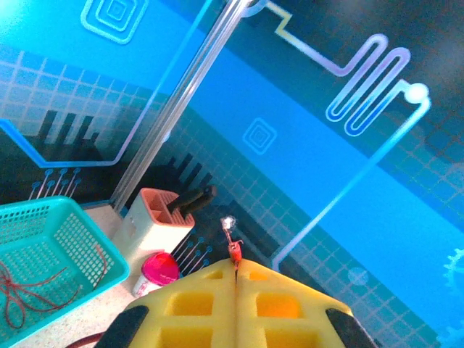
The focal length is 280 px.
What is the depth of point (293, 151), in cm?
69.0
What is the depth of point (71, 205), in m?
0.666
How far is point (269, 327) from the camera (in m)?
0.057
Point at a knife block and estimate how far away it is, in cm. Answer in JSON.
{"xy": [150, 230], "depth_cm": 65.5}
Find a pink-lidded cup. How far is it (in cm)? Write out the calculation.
Location: (160, 268)
Edge pixels: (138, 280), (176, 262)
Size in pixels = sqrt((176 - 138)**2 + (280 - 262)**2) = 42 px
Real size ~ 9.8 cm
Depth = focal length * real size / size in pixels = 280 * 9.8 / 42 = 65.3 cm
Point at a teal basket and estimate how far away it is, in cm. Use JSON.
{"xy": [48, 235], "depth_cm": 67.4}
